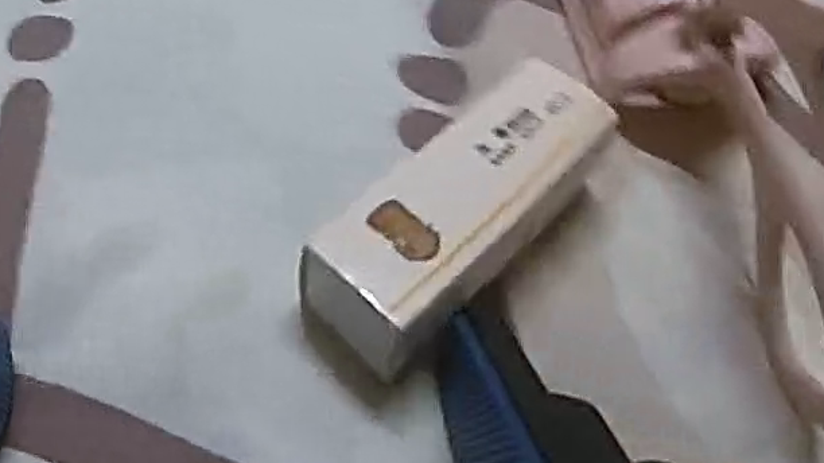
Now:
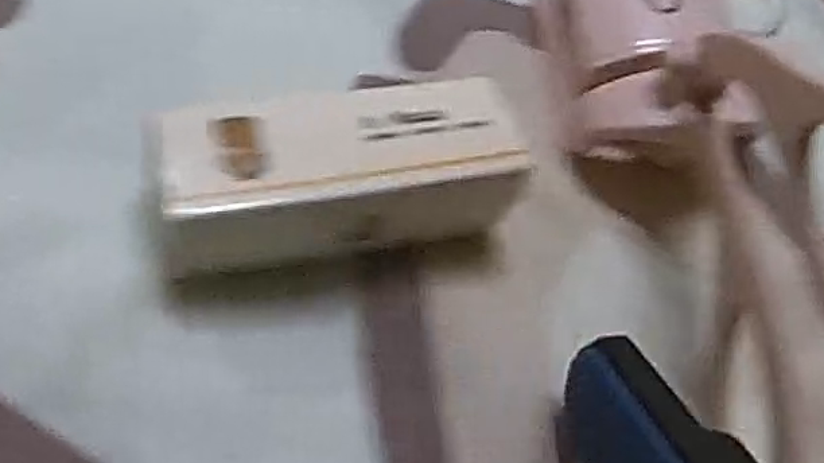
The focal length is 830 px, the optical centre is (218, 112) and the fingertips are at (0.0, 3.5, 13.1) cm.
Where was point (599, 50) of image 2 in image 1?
[618, 6]
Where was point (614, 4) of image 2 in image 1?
out of view
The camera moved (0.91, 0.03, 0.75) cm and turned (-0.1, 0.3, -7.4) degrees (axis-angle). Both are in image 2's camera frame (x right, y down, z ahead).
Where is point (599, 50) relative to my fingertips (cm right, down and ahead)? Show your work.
In image 1: (618, 6)
Lens distortion: too large to triangulate
Depth by eye ≈ 14.1 cm
Right of the camera ≈ 7.0 cm
Down from the camera ≈ -1.1 cm
Offset = (right, down, depth) − fingertips = (7.0, -1.1, 14.1) − (0.0, 3.5, 13.1) = (7.0, -4.6, 1.0) cm
Would the fingertips close on that exact spot? no
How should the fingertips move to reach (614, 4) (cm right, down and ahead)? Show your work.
In image 1: out of view, so can't triangulate
Depth by eye ≈ 14.5 cm
Right of the camera ≈ 7.6 cm
Down from the camera ≈ -2.1 cm
Offset = (right, down, depth) − fingertips = (7.6, -2.1, 14.5) − (0.0, 3.5, 13.1) = (7.6, -5.6, 1.4) cm
Would the fingertips close on that exact spot? no
